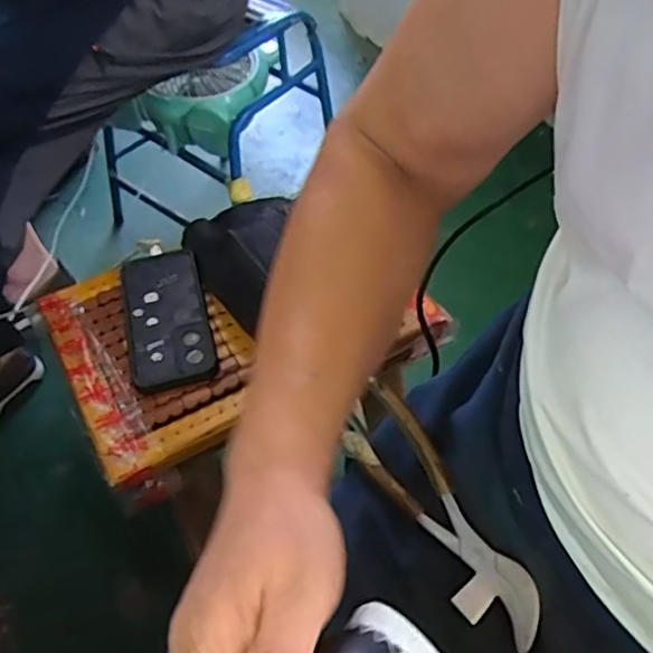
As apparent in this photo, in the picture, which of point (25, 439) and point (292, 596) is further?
point (25, 439)

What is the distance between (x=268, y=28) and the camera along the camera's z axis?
104.7 centimetres

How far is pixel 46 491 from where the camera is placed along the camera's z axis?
1.054 meters

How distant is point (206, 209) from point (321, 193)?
1253 mm

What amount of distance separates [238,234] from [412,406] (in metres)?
0.247

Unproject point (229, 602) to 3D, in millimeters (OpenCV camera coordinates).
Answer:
(-37, 105, 252)

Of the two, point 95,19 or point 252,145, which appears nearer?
point 95,19

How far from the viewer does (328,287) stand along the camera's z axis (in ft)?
1.183

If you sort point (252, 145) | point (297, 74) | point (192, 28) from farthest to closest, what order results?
point (252, 145), point (297, 74), point (192, 28)

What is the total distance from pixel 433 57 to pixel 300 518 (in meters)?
0.227

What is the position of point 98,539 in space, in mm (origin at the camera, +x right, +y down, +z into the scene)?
(-350, 328, 1016)

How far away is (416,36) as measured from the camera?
33.6cm

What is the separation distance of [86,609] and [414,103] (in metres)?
0.895

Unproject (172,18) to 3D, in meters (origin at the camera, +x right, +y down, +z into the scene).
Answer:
(-0.203, -0.407, 0.874)

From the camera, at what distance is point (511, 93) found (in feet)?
1.045

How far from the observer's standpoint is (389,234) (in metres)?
0.367

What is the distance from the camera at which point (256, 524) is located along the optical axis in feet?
0.898

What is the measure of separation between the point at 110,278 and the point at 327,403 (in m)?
0.453

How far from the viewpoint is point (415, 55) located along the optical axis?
33.4 cm

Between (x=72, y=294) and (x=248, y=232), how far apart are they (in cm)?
21.3

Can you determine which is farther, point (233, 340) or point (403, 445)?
point (233, 340)

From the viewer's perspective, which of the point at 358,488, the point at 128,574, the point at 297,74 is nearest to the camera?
the point at 358,488

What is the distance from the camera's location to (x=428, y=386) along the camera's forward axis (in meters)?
0.480
